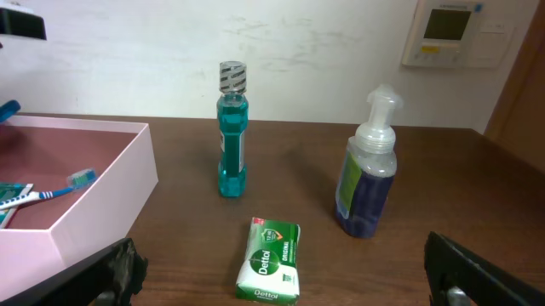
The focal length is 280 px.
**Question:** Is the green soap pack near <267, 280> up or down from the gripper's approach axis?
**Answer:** down

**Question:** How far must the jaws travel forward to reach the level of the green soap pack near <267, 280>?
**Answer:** 10.2 centimetres

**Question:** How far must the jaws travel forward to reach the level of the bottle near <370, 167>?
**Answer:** 19.0 centimetres

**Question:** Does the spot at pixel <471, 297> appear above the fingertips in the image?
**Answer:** no

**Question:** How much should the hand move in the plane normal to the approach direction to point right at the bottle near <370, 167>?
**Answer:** right by 10.5 centimetres, down by 6.6 centimetres

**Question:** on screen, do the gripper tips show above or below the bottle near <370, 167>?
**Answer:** below

